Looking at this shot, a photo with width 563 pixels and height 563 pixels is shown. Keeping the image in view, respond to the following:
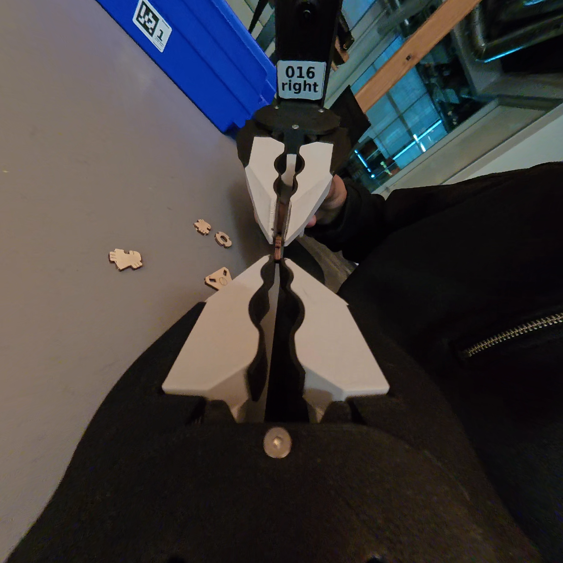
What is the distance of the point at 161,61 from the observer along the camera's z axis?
1.028 feet

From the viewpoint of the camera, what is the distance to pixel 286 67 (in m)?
0.190

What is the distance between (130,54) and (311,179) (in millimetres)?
308

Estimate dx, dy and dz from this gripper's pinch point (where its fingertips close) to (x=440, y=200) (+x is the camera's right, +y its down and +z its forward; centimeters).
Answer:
(20.3, -8.9, 14.9)

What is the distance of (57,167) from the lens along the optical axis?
5.56 inches

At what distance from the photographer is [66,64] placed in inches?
7.56

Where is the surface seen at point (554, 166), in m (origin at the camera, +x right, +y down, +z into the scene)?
(0.270, -0.114, 0.233)

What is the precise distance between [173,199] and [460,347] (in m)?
0.261

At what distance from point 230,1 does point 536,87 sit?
5247mm

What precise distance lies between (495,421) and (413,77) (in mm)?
6909

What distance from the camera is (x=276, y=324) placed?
8.96 inches

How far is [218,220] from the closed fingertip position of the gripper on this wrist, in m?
0.113

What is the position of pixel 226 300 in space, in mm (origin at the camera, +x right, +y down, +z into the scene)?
(-22, 8, 96)

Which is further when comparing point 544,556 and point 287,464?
point 544,556

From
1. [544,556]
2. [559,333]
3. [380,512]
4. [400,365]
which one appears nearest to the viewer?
[380,512]

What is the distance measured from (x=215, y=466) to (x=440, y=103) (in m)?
6.788

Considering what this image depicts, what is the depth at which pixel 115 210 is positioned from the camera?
0.155m

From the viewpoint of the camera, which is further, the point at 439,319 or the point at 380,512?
the point at 439,319

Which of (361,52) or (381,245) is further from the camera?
(361,52)

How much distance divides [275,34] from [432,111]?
6633 millimetres

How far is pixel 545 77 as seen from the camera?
2.483 metres

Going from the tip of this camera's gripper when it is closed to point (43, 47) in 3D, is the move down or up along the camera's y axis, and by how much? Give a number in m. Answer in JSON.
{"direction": "up", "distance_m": 0.167}

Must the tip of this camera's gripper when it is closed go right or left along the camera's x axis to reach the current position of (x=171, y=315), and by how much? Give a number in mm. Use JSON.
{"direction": "left", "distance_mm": 68}

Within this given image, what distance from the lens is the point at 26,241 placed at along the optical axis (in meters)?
0.111

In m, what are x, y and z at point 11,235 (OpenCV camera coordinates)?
(-0.124, -0.021, 0.108)

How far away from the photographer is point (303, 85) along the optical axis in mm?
202

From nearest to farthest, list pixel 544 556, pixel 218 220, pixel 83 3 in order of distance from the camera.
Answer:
pixel 544 556, pixel 218 220, pixel 83 3
